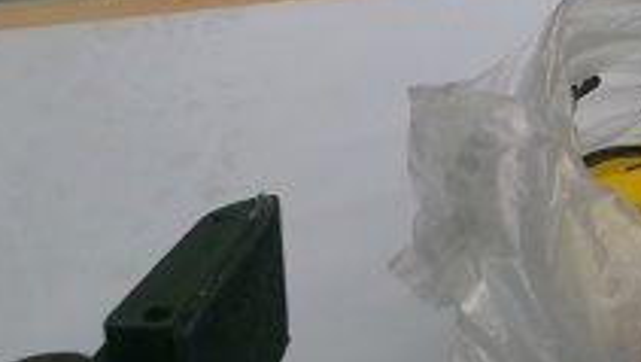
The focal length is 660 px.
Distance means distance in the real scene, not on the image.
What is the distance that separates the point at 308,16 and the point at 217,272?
37.5cm

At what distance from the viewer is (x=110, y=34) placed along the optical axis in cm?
41.8

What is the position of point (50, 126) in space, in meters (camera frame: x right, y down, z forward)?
(-0.131, -0.027, 0.349)

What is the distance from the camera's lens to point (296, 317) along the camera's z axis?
0.251m

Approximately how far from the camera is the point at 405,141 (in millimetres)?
333

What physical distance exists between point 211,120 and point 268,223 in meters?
0.261

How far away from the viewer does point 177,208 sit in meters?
0.299

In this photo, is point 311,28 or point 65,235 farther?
point 311,28

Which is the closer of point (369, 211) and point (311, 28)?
point (369, 211)

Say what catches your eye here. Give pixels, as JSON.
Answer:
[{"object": "limp plastic bag", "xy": [633, 293]}]

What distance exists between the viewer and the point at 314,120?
348 mm

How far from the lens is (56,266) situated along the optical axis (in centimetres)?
27.6

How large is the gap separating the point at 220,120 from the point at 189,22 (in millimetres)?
110

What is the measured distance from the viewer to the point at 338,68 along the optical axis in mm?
388

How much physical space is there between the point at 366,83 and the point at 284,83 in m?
0.045

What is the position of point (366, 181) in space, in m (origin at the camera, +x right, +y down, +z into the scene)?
(0.022, 0.000, 0.310)

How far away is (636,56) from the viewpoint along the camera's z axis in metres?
0.235
